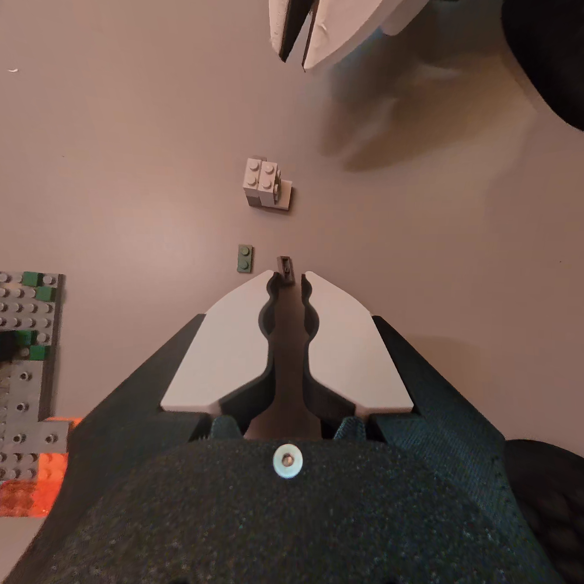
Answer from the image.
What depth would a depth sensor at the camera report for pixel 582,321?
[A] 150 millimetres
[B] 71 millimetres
[A] 150 millimetres
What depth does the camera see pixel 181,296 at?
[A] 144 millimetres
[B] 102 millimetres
[A] 144 millimetres
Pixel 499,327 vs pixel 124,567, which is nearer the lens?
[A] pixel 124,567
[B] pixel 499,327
[A] pixel 124,567
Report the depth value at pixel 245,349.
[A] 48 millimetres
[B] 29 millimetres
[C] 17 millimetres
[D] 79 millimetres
[D] 79 millimetres
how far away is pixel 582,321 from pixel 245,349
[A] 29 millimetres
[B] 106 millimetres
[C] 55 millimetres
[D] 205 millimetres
[D] 205 millimetres
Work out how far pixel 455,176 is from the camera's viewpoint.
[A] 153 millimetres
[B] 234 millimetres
[A] 153 millimetres
